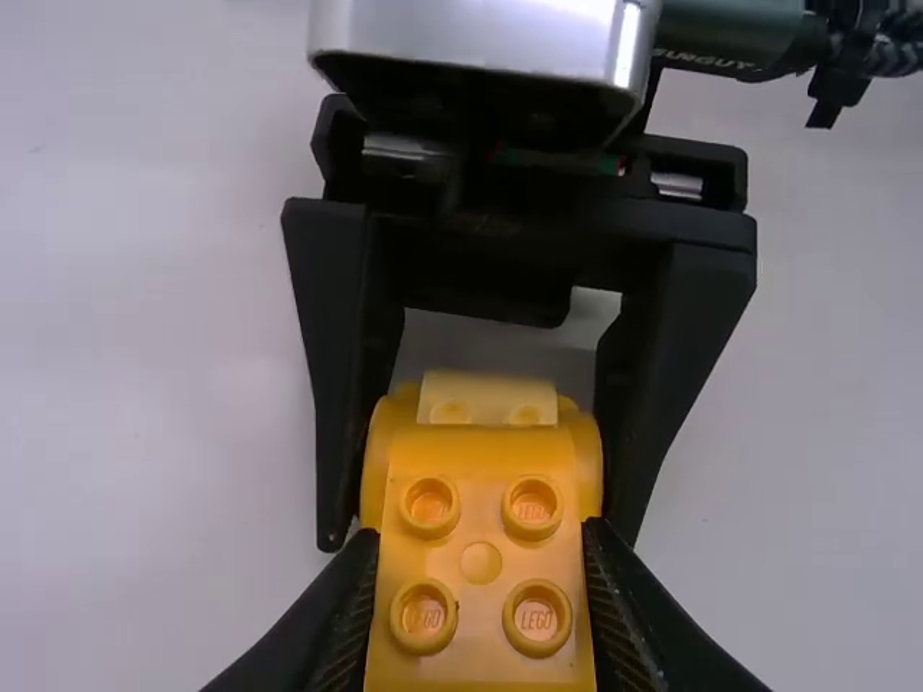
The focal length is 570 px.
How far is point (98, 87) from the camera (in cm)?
26.4
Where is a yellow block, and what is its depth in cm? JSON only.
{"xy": [482, 475], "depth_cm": 9.2}
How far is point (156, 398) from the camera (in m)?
0.17
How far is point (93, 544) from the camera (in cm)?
14.0
